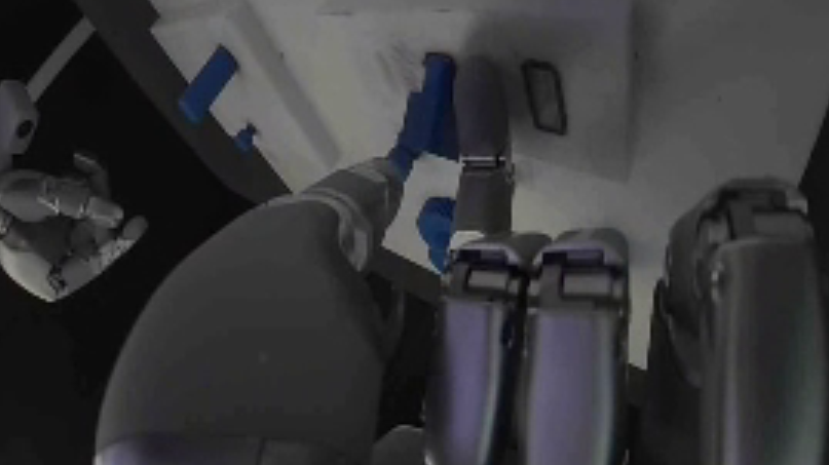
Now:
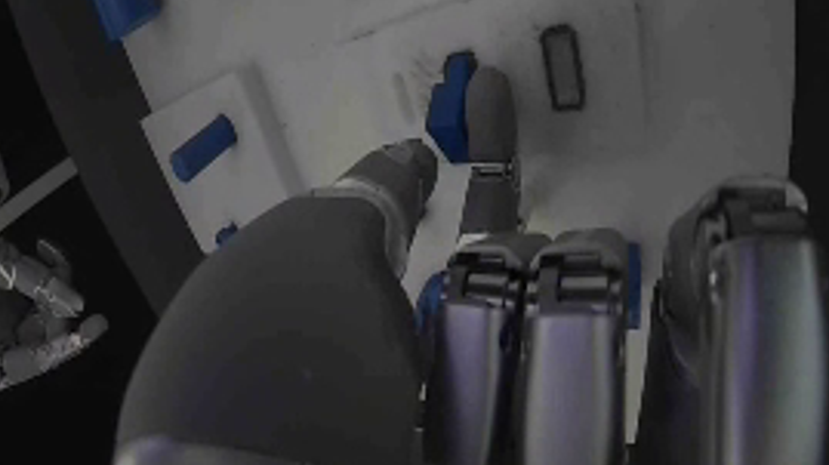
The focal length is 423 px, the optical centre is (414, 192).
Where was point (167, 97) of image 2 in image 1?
[172, 10]
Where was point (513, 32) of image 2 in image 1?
[493, 49]
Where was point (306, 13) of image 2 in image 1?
out of view
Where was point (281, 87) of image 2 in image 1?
[274, 24]
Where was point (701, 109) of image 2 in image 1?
[696, 161]
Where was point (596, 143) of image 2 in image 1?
[578, 165]
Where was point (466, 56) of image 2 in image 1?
[446, 59]
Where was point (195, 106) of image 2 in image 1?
[197, 34]
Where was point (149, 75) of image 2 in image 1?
out of view
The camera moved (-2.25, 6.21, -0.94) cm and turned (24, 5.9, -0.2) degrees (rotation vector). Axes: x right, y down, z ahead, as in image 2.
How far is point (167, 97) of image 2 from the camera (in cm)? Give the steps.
Match in image 1: (172, 10)
Lens distortion: too large to triangulate
Depth ≈ 27.8 cm
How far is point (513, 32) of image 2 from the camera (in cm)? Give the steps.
Match in image 1: (493, 49)
Lens distortion: too large to triangulate
Depth ≈ 13.5 cm
